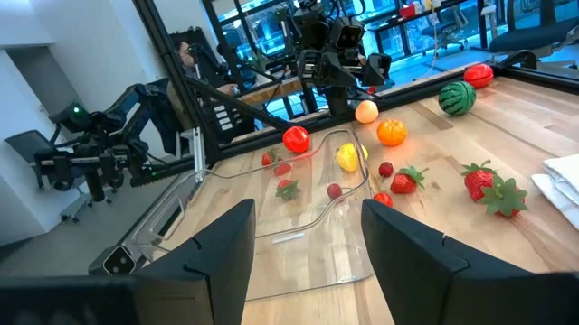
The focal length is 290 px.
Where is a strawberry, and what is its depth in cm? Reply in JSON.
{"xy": [409, 177], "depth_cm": 38.8}
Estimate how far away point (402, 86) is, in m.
0.786
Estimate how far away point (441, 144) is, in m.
0.478
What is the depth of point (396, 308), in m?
0.082
